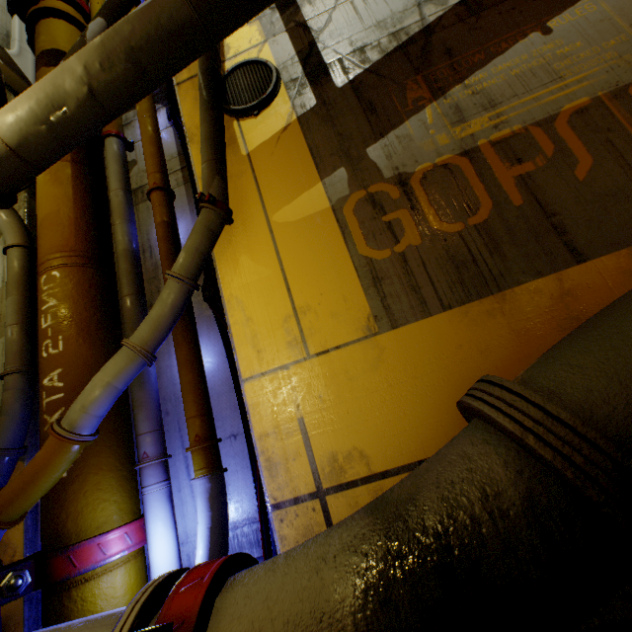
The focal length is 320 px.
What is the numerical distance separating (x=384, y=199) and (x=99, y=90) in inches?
107

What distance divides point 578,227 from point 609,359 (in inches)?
72.6

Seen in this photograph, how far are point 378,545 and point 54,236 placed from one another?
4337 millimetres

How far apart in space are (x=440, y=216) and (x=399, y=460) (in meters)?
2.13

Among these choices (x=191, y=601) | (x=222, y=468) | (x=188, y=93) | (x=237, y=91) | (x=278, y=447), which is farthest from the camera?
(x=188, y=93)

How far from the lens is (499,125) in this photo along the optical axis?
9.82 ft

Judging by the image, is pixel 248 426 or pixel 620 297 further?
pixel 248 426

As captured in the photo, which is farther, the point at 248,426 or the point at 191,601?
the point at 248,426

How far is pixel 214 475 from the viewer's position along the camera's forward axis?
2768 mm

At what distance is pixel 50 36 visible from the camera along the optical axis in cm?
473

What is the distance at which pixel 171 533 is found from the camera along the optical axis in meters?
2.79

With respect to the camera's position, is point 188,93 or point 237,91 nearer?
point 237,91

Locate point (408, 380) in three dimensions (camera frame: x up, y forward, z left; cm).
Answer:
(-53, 258, -75)

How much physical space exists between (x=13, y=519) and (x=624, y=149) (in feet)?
18.8

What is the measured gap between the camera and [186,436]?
334cm

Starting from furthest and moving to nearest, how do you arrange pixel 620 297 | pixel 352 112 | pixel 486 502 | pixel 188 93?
1. pixel 188 93
2. pixel 352 112
3. pixel 620 297
4. pixel 486 502

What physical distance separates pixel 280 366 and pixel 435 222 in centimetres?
192

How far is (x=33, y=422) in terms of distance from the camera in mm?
3373

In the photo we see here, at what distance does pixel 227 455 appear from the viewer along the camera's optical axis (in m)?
3.19

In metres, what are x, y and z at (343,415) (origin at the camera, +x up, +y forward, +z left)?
(-0.82, 2.62, -0.22)

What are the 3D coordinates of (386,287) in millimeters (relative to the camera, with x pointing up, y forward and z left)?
(251, 2822, -631)

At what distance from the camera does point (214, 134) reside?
3223 millimetres

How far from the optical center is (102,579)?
2.57 metres
